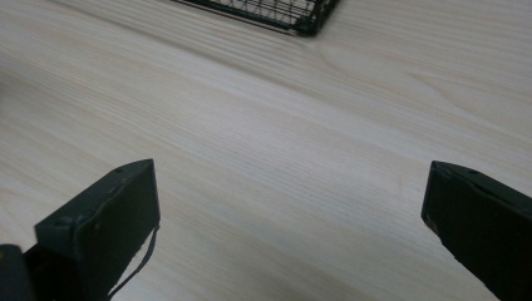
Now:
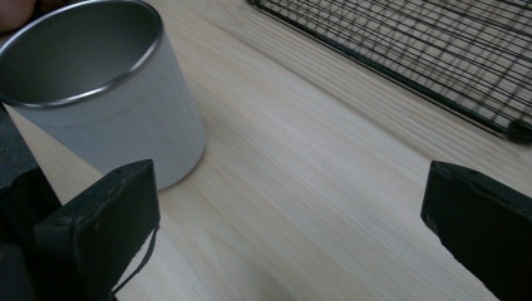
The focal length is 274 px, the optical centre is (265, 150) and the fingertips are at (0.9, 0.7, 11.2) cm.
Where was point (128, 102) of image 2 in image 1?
out of view
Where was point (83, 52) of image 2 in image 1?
out of view
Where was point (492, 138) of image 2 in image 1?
[285, 37]
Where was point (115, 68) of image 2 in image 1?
out of view
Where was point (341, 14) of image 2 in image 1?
out of view
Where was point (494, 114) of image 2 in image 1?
[282, 16]
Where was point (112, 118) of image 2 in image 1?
out of view
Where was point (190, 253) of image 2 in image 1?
out of view
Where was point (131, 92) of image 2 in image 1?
out of view
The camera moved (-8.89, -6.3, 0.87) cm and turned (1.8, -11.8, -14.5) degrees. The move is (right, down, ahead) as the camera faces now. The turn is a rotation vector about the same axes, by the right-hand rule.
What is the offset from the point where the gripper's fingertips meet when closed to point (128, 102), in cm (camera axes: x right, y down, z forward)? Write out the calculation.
Same point in image 1: out of view, so can't triangulate
Depth ≈ 13.2 cm
Right of the camera = (x - centre x) * depth / focal length = (128 - 265) * 13.2 / 274 = -6.6 cm
Down from the camera = (y - centre y) * depth / focal length = (102 - 150) * 13.2 / 274 = -2.3 cm
From the fingertips = (right, down, depth) - fingertips = (-6.6, -2.3, 13.2) - (0.9, 0.7, 11.2) = (-7.5, -3.0, 2.0) cm
Would the fingertips close on that exact spot? no
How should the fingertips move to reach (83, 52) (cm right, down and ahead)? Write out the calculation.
Same point in image 1: out of view, so can't triangulate
Depth ≈ 17.5 cm
Right of the camera ≈ -11.8 cm
Down from the camera ≈ -6.4 cm
From the fingertips = (right, down, depth) - fingertips = (-11.8, -6.4, 17.5) - (0.9, 0.7, 11.2) = (-12.7, -7.1, 6.3) cm
Would the fingertips close on that exact spot? no
